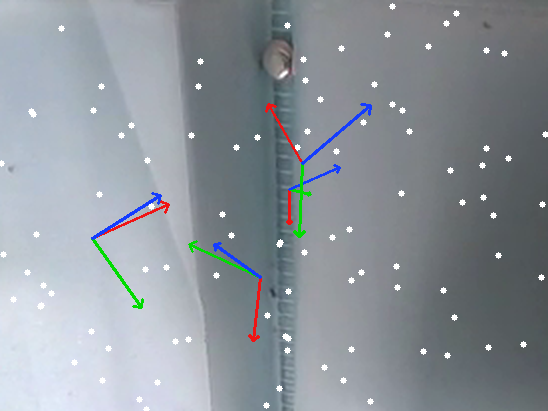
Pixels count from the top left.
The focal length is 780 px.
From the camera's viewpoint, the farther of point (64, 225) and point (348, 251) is point (64, 225).
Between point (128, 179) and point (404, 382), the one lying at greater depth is point (128, 179).
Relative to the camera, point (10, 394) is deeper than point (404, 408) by 41 mm.
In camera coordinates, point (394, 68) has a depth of 91 mm.
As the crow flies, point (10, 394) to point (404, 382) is 75 mm.
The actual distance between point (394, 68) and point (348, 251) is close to 25 mm.
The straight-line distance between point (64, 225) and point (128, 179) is 14 mm.
